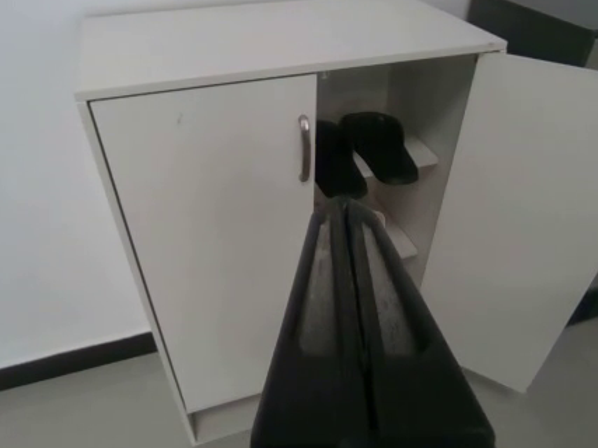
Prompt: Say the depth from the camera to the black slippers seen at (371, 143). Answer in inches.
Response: About 33.6 in

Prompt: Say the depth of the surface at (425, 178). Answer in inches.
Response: About 34.7 in

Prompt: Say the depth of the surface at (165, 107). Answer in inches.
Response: About 21.2 in

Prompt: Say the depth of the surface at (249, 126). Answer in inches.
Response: About 23.2 in

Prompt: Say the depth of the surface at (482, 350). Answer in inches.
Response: About 37.8 in

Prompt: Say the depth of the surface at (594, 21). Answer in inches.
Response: About 29.3 in

